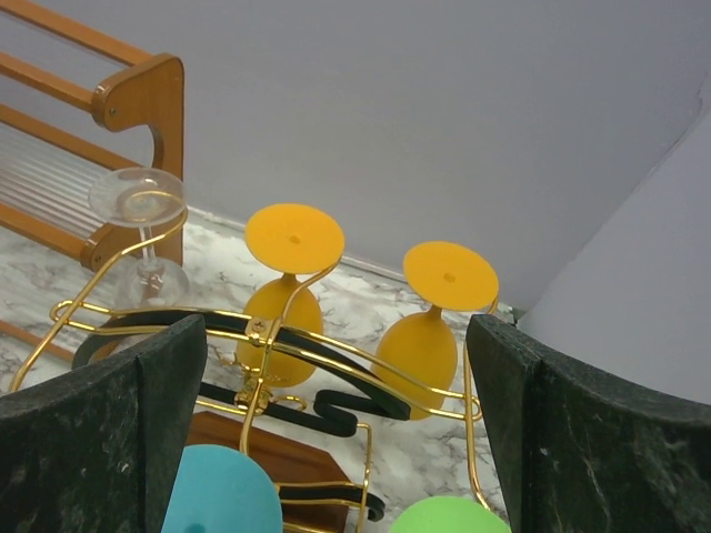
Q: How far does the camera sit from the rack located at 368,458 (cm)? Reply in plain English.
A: 43.4 centimetres.
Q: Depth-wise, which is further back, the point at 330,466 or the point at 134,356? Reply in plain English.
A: The point at 330,466 is the more distant one.
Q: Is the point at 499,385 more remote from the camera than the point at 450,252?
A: No.
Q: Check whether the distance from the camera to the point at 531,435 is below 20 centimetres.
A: Yes.
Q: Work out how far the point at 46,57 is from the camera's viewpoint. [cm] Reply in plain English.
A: 40.4 centimetres.
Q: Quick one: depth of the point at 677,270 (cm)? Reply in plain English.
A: Roughly 48.1 centimetres from the viewpoint.
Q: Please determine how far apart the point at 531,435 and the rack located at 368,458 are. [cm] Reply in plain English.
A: Approximately 36.9 centimetres.
